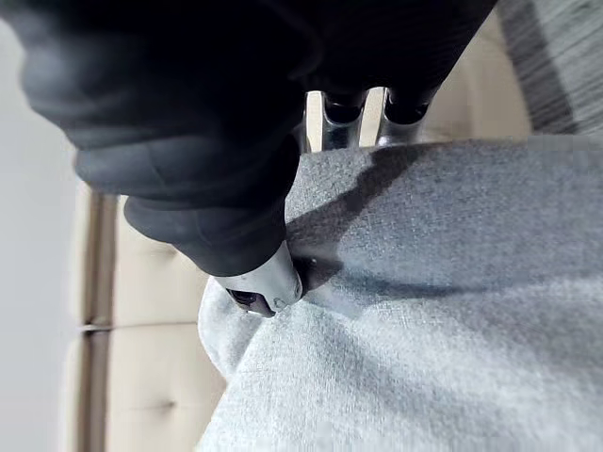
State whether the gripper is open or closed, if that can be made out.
It can't be made out for certain, because the dark sleeve and the grey item hide much of the gripper.
farther from camera: the spot at (562, 166) than the spot at (103, 282)? (yes/no)
No.
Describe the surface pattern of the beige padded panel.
Tufted, with dimples and seams
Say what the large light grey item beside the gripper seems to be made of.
It seems to be made of woven fabric.
